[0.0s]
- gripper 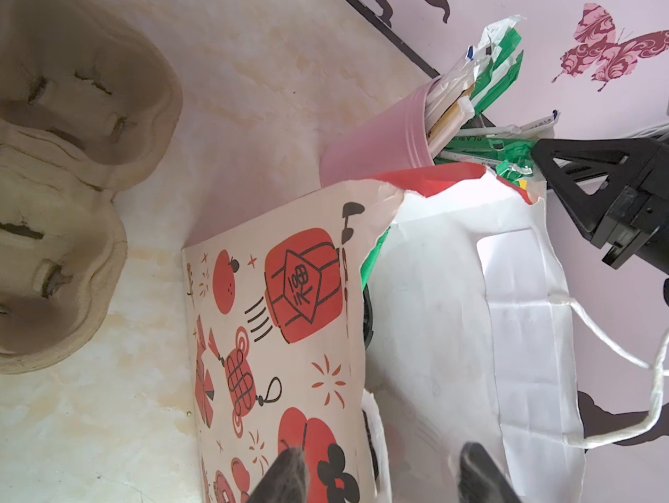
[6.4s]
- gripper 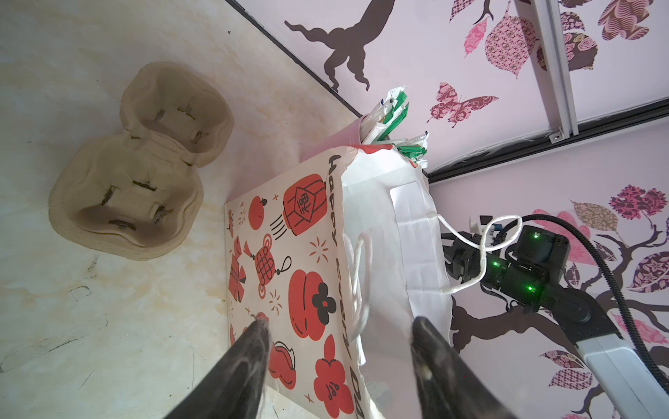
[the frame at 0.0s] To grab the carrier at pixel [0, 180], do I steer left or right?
left
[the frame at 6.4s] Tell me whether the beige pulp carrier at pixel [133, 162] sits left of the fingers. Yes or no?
yes
